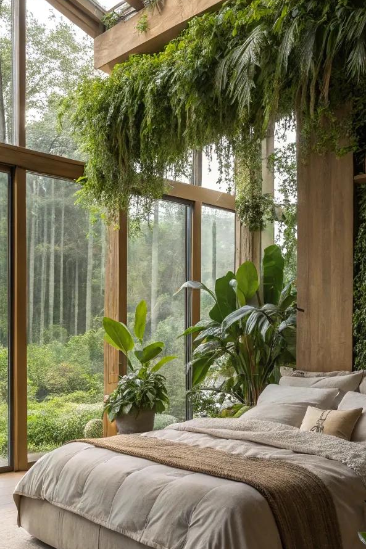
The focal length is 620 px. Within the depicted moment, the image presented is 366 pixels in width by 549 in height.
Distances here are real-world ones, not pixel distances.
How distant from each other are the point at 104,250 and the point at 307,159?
2289 millimetres

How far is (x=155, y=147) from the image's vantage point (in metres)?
5.28

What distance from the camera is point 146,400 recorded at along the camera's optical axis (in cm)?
561

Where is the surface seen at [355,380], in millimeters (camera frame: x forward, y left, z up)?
(4376, -1213, -753)

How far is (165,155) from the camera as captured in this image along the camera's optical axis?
17.3 feet

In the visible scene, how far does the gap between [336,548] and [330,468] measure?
1.35 feet

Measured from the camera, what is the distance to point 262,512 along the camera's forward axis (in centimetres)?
251

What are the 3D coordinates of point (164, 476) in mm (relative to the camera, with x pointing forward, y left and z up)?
(2885, 88, -955)

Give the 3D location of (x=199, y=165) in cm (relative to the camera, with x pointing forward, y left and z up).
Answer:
(706, -18, 123)

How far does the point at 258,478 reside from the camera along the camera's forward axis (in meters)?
2.73

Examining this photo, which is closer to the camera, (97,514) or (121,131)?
(97,514)

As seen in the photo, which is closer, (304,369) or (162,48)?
(304,369)

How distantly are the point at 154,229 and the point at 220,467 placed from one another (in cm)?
401

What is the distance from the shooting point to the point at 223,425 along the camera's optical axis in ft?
12.8

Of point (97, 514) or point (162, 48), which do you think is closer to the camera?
point (97, 514)

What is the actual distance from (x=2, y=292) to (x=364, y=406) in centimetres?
312

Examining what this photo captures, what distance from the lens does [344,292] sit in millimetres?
4736

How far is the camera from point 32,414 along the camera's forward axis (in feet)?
18.0

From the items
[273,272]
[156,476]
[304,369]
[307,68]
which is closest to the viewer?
[156,476]

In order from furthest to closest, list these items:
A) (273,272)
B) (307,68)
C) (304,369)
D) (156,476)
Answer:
(273,272) > (304,369) > (307,68) > (156,476)

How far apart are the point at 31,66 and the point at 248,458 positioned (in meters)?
4.15

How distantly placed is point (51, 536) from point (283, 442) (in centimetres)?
139

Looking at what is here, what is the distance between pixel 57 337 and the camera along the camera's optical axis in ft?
18.6
